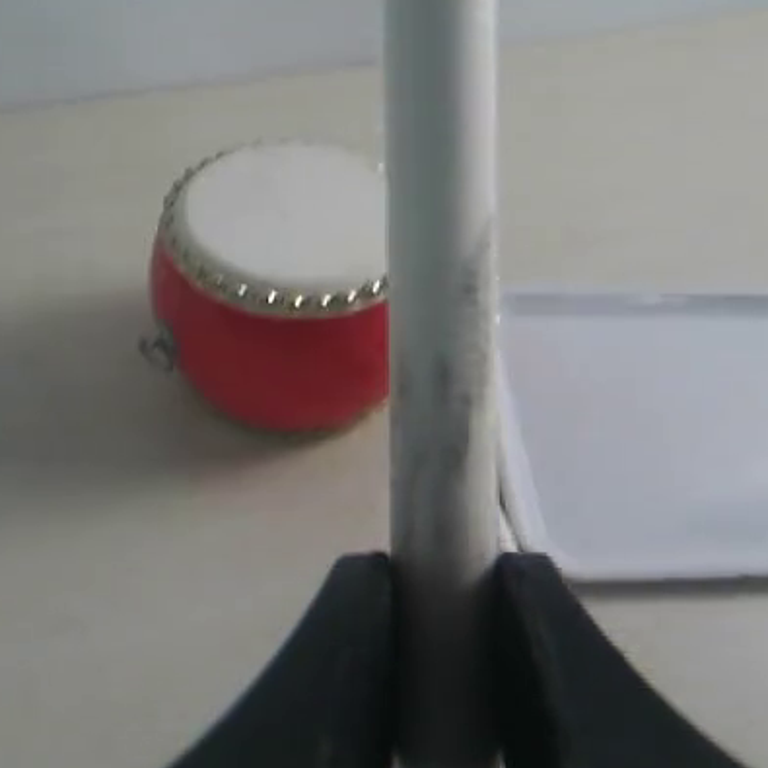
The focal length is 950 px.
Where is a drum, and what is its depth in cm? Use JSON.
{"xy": [267, 280], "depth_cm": 40.3}
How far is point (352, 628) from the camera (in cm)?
9.5
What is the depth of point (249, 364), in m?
0.42
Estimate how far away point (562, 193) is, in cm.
63.8
